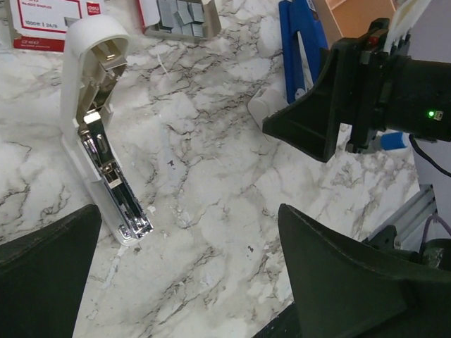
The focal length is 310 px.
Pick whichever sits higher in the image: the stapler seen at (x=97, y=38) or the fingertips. the stapler seen at (x=97, y=38)
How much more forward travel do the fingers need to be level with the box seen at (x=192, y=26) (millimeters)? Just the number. 227
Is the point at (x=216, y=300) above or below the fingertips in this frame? below
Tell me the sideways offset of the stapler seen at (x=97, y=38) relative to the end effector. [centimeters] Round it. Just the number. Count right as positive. -4
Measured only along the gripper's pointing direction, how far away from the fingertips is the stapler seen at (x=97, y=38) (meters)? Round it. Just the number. 0.05
